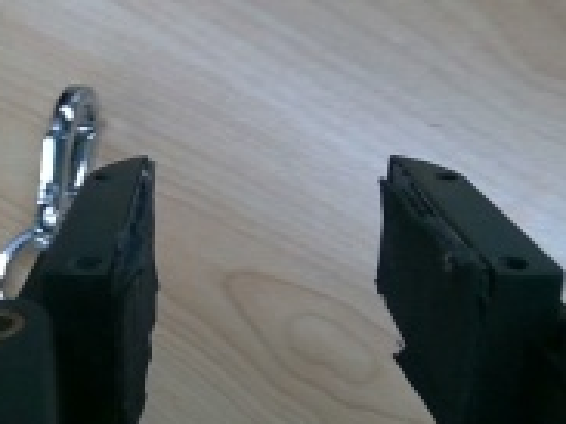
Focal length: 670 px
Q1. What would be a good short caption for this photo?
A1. Open gripper above a wooden surface

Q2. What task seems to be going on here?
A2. An open gripper seems to be positioned over a wooden surface, perhaps to pick up the shiny metal clip.

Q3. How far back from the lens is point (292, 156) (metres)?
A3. 0.187

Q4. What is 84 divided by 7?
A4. 84 divided by 7 is 12.

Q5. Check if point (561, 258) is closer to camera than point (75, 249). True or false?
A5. False.

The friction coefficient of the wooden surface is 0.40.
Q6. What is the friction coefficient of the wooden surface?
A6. The friction coefficient of the wooden surface is 0.40.

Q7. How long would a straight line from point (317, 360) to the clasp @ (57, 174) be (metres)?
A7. 0.087

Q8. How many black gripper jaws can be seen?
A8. Two black gripper jaws can be seen.

